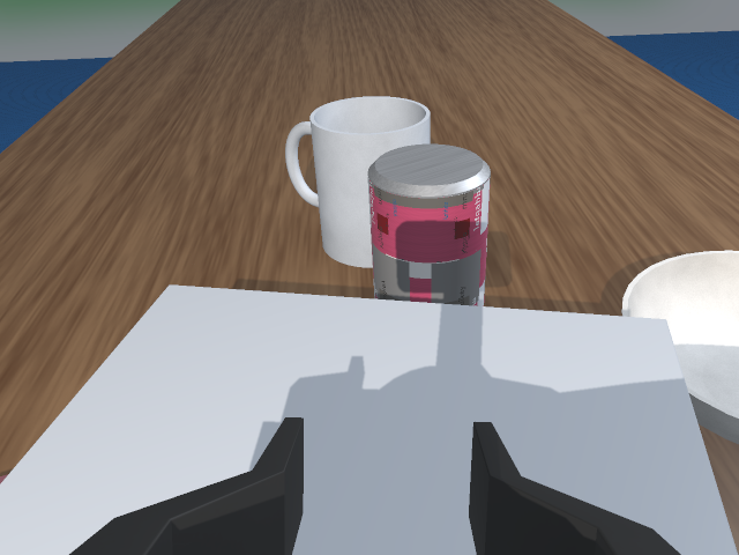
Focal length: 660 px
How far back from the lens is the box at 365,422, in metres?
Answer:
0.243 m, roughly.
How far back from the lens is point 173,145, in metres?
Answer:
0.744 m, roughly.
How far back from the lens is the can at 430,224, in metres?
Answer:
0.333 m, roughly.
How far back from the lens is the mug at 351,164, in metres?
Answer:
0.457 m, roughly.
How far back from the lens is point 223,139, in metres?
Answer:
0.753 m, roughly.
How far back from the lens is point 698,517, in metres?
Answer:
0.199 m, roughly.
